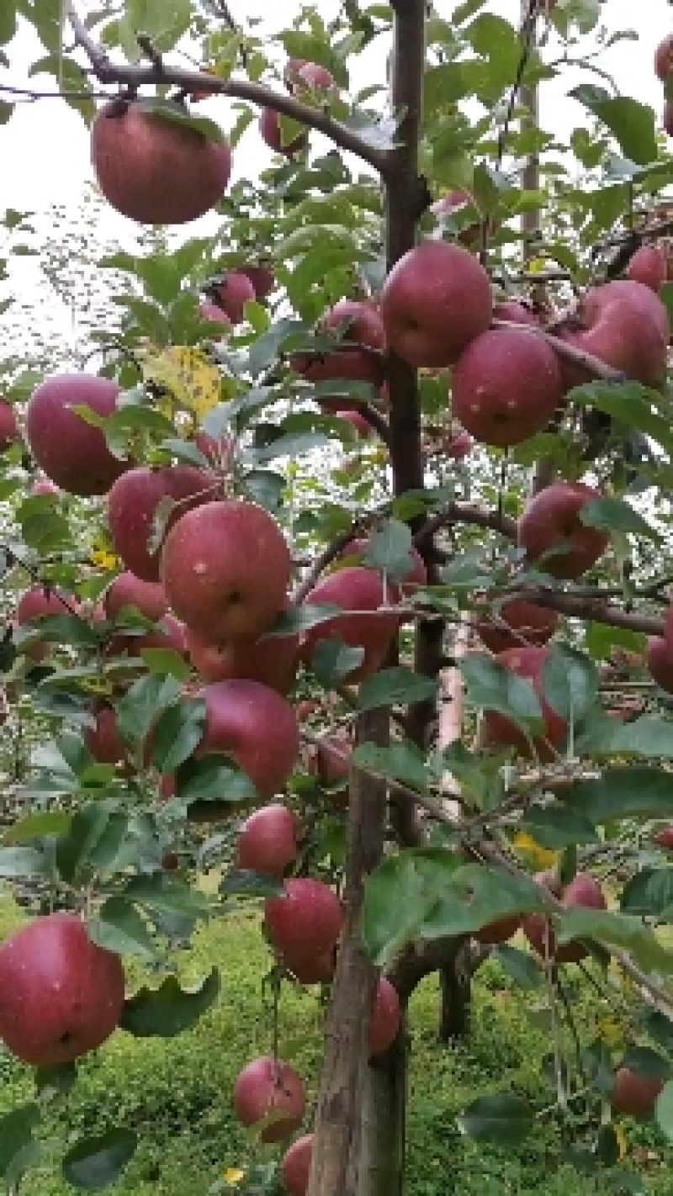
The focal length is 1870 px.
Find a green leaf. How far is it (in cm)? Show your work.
Position in the image: (169, 1008)
Edges: (121, 1025), (219, 986)
Apparent size = √((219 - 121)² + (1025 - 986)²) = 105 px
Physical size ≈ 6.2 cm
Depth = focal length · physical size / apparent size = 1870 · 6.2 / 105 = 110.4 cm
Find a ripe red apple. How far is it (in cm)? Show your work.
Position in the image: (226, 569)
Edges: (220, 502), (233, 639)
Apparent size = √((233 - 220)² + (639 - 502)²) = 138 px
Physical size ≈ 8.3 cm
Depth = focal length · physical size / apparent size = 1870 · 8.3 / 138 = 112.5 cm
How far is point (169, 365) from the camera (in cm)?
115.9
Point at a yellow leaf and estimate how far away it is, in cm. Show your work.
Position in the image: (183, 378)
Edges: (147, 351), (216, 403)
Apparent size = √((216 - 147)² + (403 - 351)²) = 86 px
Physical size ≈ 5.4 cm
Depth = focal length · physical size / apparent size = 1870 · 5.4 / 86 = 117.4 cm
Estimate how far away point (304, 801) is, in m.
1.542
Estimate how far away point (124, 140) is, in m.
1.191
